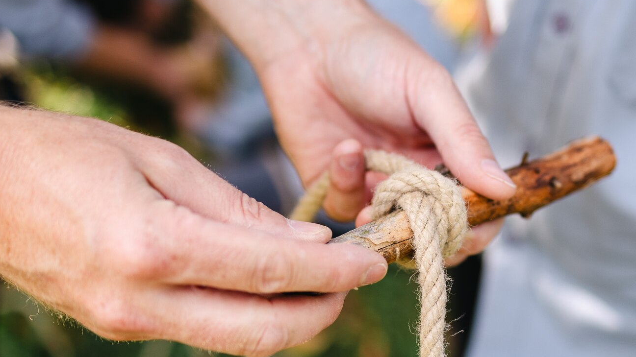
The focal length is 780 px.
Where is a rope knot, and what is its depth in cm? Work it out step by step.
Location: (420, 198)
Opposite edges: (365, 153), (464, 234)
Span in pixels = √((464 − 365)² + (234 − 153)²) = 128 px
Physical span ≈ 4.8 cm
Depth = focal length × physical span / span in pixels = 780 × 4.8 / 128 = 29.2 cm
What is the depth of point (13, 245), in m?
0.245
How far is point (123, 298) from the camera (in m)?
0.236
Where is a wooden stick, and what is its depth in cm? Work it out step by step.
Location: (484, 209)
Opposite edges: (331, 240), (613, 155)
Span in pixels = √((613 − 331)² + (240 − 155)²) = 295 px
Physical span ≈ 12.0 cm
Depth = focal length × physical span / span in pixels = 780 × 12.0 / 295 = 31.7 cm
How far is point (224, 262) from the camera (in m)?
0.235
